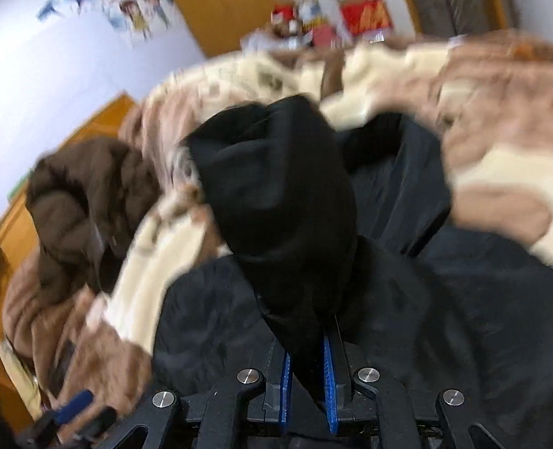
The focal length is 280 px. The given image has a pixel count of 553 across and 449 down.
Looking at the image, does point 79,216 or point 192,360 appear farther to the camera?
point 79,216

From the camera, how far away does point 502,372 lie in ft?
0.432

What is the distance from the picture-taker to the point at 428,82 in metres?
0.512

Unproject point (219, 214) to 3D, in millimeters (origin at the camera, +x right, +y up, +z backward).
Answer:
(-15, 3, -70)

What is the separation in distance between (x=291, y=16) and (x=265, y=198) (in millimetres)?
2084

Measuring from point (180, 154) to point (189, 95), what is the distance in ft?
0.539

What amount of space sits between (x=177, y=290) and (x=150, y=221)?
0.299m

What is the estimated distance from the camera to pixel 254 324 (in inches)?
10.33

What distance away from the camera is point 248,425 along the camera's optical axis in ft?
0.190

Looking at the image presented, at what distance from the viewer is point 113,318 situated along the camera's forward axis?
1.609 ft

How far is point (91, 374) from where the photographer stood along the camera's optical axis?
40.5 cm

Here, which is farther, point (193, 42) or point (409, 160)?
point (193, 42)

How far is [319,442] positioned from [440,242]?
217 millimetres

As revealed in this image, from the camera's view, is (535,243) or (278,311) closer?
(278,311)

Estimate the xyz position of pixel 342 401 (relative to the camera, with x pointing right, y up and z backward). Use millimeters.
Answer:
(17, -47, -60)

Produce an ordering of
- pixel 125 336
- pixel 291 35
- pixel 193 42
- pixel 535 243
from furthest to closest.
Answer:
pixel 193 42, pixel 291 35, pixel 125 336, pixel 535 243

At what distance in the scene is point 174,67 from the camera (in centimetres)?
182.1

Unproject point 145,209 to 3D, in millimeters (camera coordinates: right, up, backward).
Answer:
(-335, 44, -648)

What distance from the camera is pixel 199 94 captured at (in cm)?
61.7

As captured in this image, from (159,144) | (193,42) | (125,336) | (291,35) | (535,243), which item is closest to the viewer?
(535,243)

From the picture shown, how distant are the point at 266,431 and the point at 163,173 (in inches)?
31.16

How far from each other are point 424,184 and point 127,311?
54.7 cm

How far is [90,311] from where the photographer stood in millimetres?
550
